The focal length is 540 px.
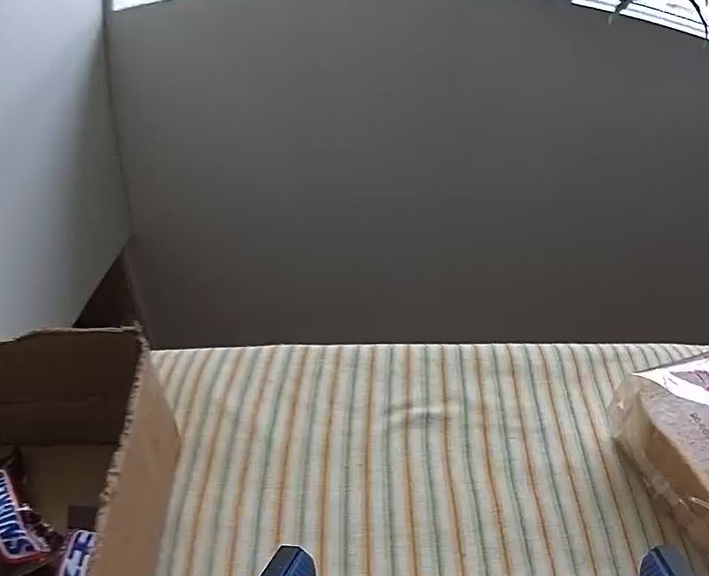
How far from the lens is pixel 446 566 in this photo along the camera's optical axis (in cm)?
18.7

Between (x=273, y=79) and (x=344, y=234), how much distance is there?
0.757 feet

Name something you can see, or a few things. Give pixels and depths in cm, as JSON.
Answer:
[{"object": "striped worktop", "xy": [471, 530], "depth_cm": 20.0}]

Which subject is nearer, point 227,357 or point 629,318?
point 227,357

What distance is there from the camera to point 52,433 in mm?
243

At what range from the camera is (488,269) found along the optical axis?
2.438 ft

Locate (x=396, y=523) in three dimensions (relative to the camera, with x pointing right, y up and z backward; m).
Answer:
(0.015, -0.096, -0.205)

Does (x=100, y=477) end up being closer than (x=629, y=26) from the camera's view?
Yes

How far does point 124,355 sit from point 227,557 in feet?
0.32

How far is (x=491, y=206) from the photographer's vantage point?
693mm

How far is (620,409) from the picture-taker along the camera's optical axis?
0.23m

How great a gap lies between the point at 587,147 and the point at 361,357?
1.650 feet

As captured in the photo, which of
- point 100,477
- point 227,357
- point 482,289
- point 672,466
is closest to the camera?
point 672,466

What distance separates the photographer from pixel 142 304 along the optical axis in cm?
79.2

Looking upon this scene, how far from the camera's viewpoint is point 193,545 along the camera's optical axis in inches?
7.85

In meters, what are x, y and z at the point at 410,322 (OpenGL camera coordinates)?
(0.083, -0.051, -0.796)

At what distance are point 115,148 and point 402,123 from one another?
371 millimetres

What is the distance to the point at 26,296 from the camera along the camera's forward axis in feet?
1.55
